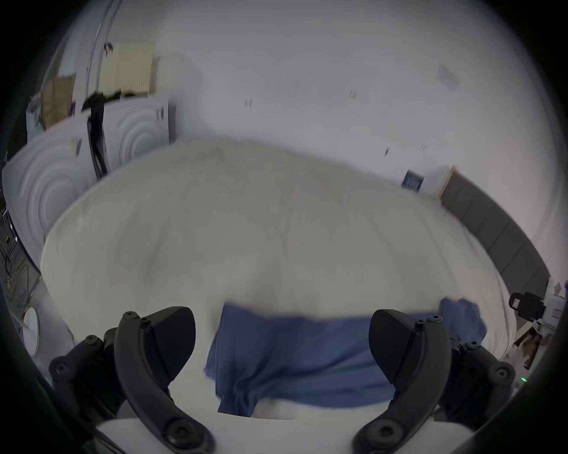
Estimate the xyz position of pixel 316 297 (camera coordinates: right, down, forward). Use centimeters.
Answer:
(5.6, 11.9, 27.1)

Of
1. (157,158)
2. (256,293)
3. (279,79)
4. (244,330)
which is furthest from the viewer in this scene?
(279,79)

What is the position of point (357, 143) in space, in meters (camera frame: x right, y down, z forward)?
(0.475, -0.551, 0.946)

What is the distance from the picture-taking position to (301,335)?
8.51 inches

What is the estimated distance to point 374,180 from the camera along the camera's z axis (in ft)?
2.883

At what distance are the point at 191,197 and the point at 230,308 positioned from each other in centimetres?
32.5

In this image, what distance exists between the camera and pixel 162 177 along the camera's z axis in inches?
18.52

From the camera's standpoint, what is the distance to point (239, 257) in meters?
0.304

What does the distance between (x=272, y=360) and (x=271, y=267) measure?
0.526 feet

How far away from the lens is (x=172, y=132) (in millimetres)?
1044

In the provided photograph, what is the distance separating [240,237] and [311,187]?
13.80 inches

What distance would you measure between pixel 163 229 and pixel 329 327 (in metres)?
0.382

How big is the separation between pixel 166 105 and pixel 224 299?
51.91 inches

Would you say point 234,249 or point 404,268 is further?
point 404,268

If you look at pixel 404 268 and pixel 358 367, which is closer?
pixel 358 367

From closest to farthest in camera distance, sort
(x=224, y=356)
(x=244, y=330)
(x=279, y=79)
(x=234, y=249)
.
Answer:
(x=224, y=356)
(x=244, y=330)
(x=234, y=249)
(x=279, y=79)

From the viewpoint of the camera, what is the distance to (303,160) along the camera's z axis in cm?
85.5

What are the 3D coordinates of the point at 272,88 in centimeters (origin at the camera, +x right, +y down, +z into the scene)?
(-7.2, -86.8, 81.1)

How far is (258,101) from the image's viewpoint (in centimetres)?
87.3

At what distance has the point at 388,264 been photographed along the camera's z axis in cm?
36.2

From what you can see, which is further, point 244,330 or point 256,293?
point 256,293

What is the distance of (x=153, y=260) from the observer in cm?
25.3

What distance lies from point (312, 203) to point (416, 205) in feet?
2.190
